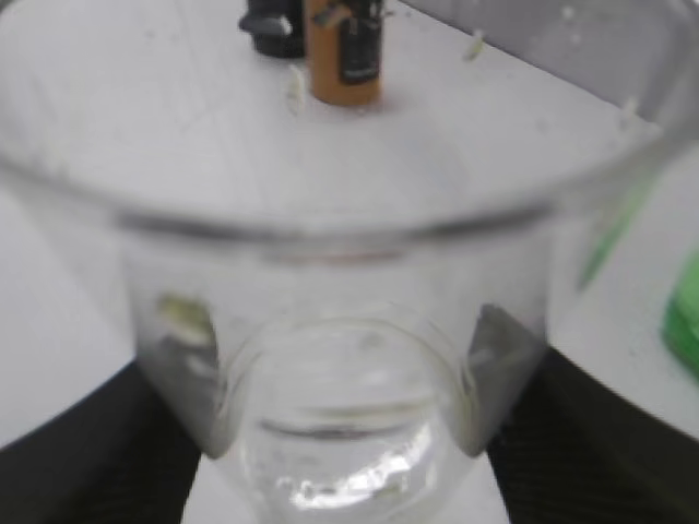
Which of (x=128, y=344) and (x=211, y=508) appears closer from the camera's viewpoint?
(x=211, y=508)

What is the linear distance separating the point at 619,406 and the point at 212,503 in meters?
0.118

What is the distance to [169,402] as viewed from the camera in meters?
0.090

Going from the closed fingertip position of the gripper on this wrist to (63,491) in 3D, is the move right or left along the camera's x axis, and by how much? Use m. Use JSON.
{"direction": "left", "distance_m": 0.030}

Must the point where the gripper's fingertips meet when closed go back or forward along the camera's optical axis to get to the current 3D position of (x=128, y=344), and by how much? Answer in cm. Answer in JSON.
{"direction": "forward", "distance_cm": 7.5}

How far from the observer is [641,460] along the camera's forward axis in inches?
2.63

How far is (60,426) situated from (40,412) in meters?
0.118

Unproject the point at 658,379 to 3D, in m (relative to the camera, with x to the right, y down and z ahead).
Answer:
(0.109, 0.049, 0.192)

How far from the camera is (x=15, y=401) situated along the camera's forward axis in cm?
17.6

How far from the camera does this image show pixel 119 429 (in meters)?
0.074

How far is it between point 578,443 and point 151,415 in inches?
2.43

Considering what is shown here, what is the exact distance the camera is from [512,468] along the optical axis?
9.9cm

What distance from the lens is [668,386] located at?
0.623ft

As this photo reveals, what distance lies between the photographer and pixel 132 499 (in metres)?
0.074

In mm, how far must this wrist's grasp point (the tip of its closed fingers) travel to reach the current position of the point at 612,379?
119

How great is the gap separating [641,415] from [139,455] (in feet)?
0.239

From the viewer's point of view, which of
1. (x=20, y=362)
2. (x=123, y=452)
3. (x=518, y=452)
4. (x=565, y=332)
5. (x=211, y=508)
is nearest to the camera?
(x=123, y=452)

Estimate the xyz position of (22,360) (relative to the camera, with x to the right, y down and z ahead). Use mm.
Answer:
(-115, 41, 188)

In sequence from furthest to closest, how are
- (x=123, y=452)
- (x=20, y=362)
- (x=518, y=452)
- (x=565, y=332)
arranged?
(x=565, y=332), (x=20, y=362), (x=518, y=452), (x=123, y=452)

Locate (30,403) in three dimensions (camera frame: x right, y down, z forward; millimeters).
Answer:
(-104, 52, 175)

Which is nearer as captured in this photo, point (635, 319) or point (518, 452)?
point (518, 452)

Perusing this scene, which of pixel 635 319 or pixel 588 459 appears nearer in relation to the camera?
pixel 588 459

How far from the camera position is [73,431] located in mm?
73

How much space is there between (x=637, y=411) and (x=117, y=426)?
76 mm

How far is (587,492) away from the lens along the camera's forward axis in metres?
0.072

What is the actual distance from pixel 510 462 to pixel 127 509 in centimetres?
6.6

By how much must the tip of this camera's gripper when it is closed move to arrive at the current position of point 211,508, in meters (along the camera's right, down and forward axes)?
(-0.038, 0.049, 0.031)
